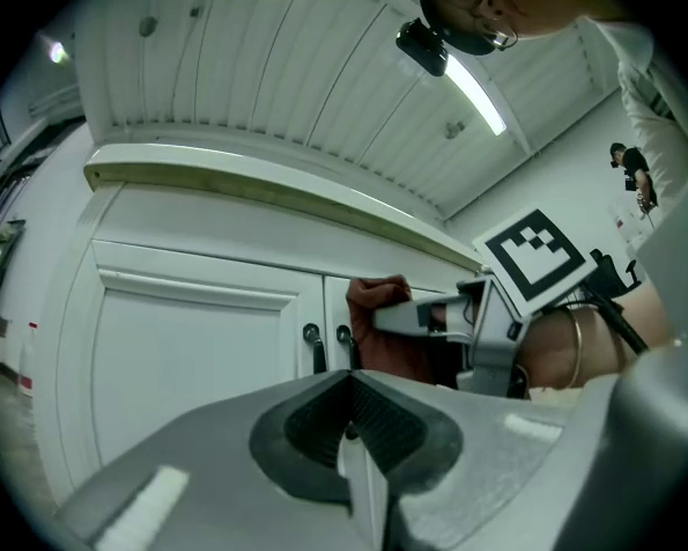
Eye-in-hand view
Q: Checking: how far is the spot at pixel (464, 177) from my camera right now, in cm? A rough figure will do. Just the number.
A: 224
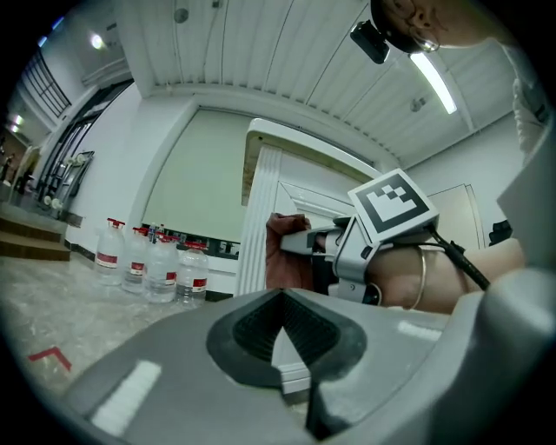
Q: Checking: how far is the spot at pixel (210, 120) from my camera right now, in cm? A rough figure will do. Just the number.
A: 158
